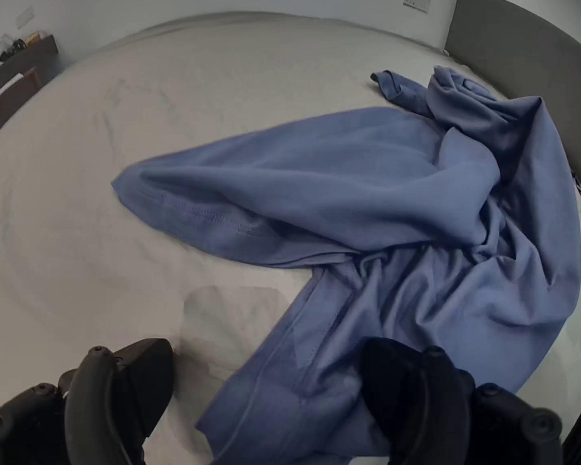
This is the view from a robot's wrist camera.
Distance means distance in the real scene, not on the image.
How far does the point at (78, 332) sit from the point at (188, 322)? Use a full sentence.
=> A straight line from the point at (188, 322) to the point at (78, 332) would be 73 millimeters long.
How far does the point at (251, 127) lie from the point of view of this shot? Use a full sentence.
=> From the lens, the point at (251, 127) is about 186 millimeters away.
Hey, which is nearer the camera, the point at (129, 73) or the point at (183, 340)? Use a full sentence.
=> Of the point at (129, 73) and the point at (183, 340), nearest the camera position is the point at (183, 340).
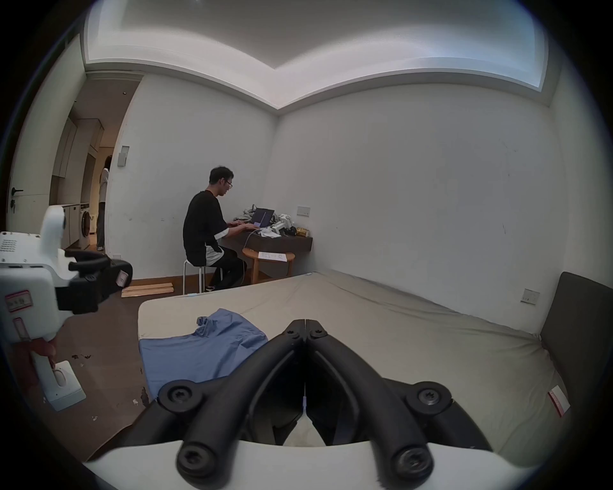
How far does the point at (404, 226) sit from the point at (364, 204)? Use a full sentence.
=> A straight line from the point at (364, 204) to the point at (404, 226) would be 386 millimeters long.
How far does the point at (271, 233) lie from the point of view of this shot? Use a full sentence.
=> From the lens, the point at (271, 233) is about 1504 millimeters away.
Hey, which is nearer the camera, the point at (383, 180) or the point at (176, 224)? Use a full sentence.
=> Of the point at (383, 180) and the point at (176, 224), nearest the camera position is the point at (383, 180).
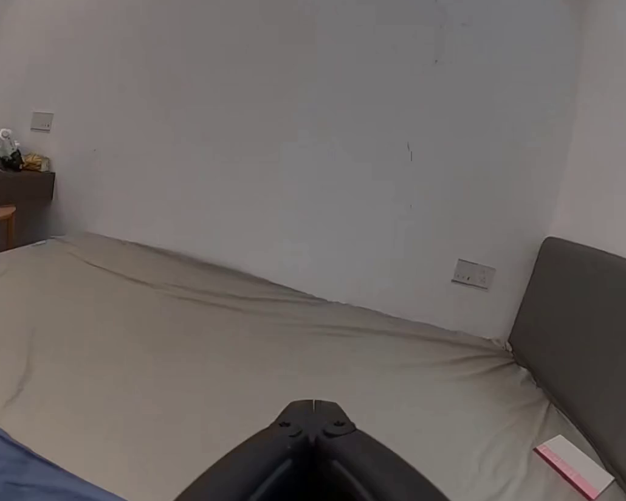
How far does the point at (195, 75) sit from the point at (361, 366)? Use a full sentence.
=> A straight line from the point at (361, 366) to the point at (195, 75) would be 1271 millimeters long.
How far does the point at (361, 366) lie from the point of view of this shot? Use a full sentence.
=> From the lens, the point at (361, 366) is about 917 millimeters away.
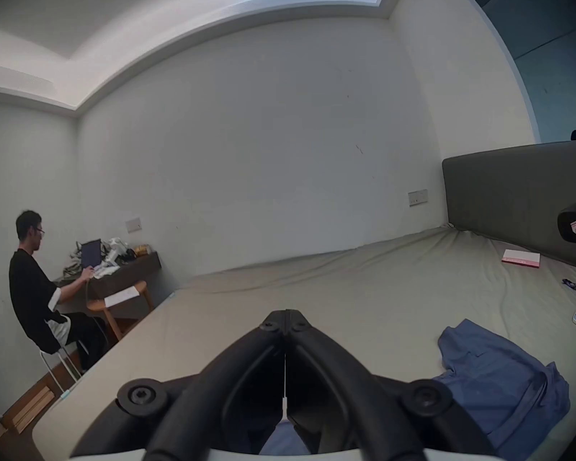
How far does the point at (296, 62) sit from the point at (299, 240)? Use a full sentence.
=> A straight line from the point at (299, 240) to the point at (296, 62) would be 1268 millimeters long.
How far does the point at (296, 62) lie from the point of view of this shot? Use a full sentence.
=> From the lens, the point at (296, 62) is about 1126 millimeters away.
